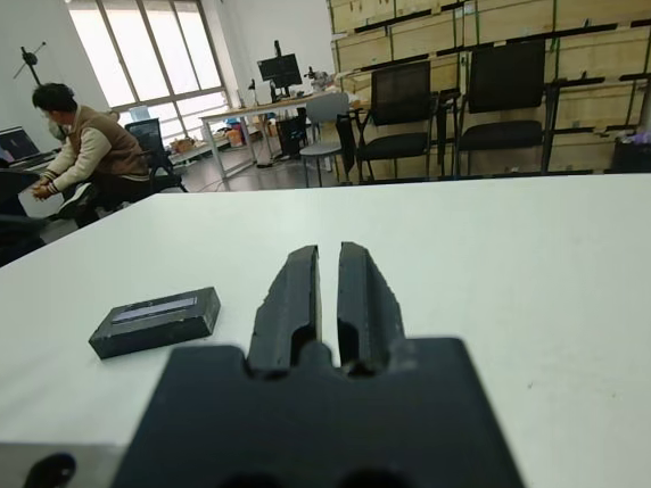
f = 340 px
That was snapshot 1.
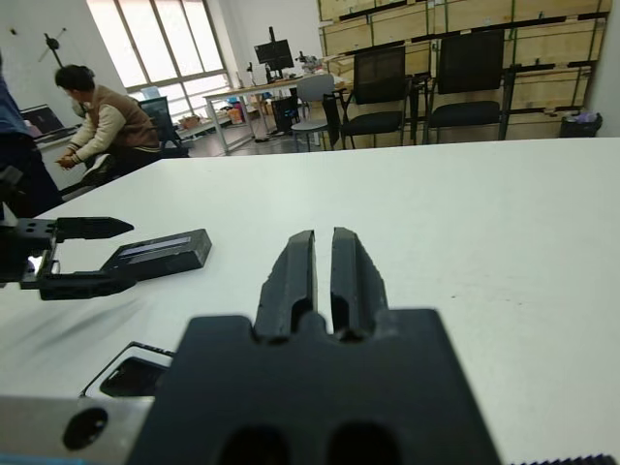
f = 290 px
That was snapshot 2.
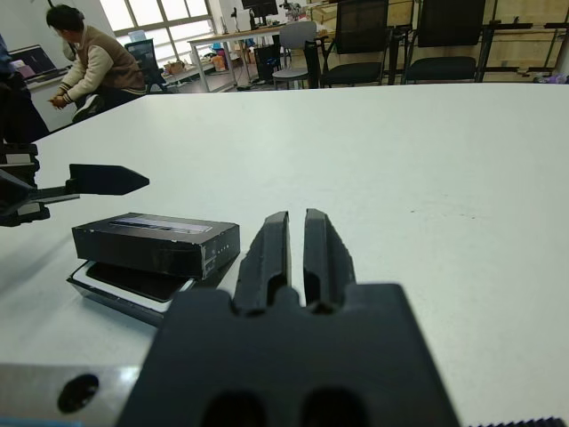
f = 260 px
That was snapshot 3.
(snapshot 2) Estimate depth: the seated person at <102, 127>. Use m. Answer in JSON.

{"answer_m": 2.07}

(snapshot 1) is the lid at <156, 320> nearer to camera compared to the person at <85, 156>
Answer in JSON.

{"answer": true}

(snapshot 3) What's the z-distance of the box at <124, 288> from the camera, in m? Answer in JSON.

{"answer_m": 0.18}

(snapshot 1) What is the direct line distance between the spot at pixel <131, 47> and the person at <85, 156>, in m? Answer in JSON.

{"answer_m": 2.42}

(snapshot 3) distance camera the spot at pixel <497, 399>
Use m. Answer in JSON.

{"answer_m": 0.12}

